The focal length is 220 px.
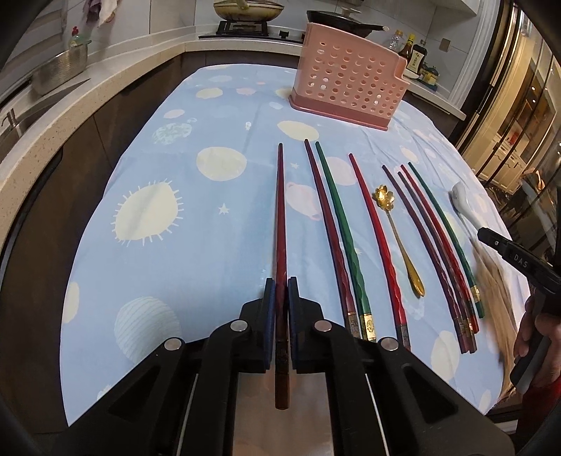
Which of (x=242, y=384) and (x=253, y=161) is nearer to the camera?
(x=242, y=384)

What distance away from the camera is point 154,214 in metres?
0.153

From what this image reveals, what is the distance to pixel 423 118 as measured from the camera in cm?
48.7

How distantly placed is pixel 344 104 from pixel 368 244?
0.242 metres

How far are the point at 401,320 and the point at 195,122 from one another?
0.304 metres

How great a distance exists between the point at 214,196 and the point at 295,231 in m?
0.073

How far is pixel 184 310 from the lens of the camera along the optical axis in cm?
11.9

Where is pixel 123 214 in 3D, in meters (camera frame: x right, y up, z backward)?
(-0.133, 0.012, -0.148)

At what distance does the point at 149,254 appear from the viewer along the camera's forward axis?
0.440 ft

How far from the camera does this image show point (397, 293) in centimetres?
14.6

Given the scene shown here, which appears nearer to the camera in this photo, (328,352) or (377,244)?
(328,352)

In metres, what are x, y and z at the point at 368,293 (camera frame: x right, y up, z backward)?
(0.065, -0.049, -0.147)

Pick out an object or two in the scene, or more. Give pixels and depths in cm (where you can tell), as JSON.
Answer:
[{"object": "tablecloth", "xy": [196, 253], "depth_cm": 14.3}, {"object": "metal pot", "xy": [61, 68]}, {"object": "dark red chopstick", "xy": [279, 210], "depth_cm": 17.7}]

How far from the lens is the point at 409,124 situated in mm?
404

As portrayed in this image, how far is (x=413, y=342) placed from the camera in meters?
0.127

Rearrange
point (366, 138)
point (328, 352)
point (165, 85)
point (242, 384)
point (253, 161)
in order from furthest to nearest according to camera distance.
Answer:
point (165, 85) → point (366, 138) → point (253, 161) → point (242, 384) → point (328, 352)

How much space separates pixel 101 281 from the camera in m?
0.113

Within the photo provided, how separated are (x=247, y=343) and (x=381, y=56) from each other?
1.190 ft
